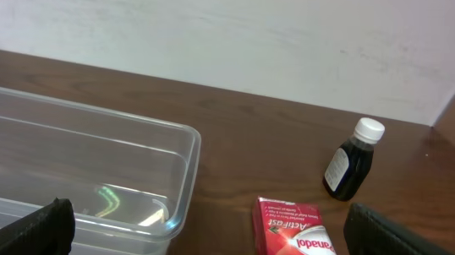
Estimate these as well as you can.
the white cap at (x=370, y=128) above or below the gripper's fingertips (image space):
Above.
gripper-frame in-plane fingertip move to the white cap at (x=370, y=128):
Right by 0.191 m, down by 0.071 m.
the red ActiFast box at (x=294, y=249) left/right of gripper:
Right.
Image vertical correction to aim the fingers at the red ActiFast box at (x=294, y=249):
Down.
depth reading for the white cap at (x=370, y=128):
0.327 m.
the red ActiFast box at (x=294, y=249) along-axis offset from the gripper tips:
0.106 m.
